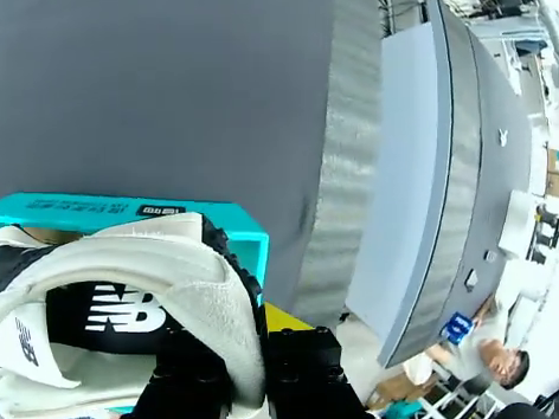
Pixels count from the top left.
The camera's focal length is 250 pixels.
camera range to the point at 403,198 (cm) = 72.7
the point at 335,30 distance from lens (cm) = 36.4
depth to the point at 364,255 (cm) = 89.0
sensor-to-point at 169,102 distance (cm) = 29.9
the point at 66,199 depth (from camera) (cm) = 23.8
lens-to-point at 351,129 distance (cm) = 41.6
the point at 121,213 z-depth (cm) = 22.6
